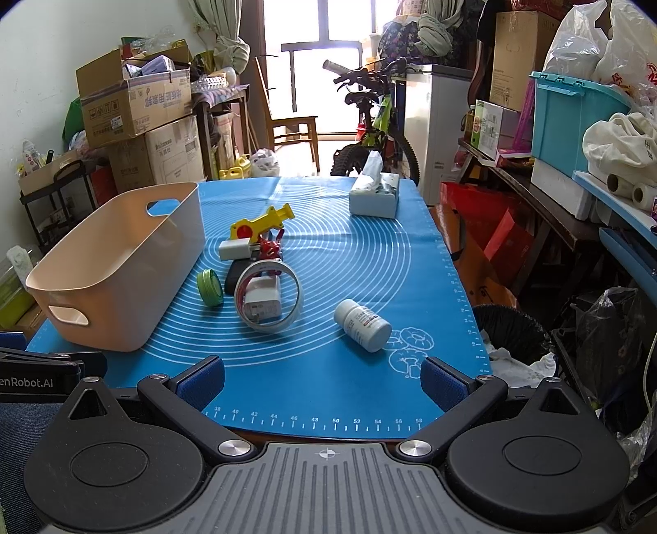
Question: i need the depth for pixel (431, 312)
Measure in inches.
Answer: It's about 14.9 inches away.

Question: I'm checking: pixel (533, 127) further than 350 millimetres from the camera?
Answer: yes

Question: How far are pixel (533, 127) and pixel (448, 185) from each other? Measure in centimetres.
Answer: That's roughly 48.6 centimetres.

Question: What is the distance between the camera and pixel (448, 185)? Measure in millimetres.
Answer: About 1186 millimetres from the camera.

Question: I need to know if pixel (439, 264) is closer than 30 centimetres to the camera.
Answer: no

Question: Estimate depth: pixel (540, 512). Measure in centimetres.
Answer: 3.2 centimetres, roughly.

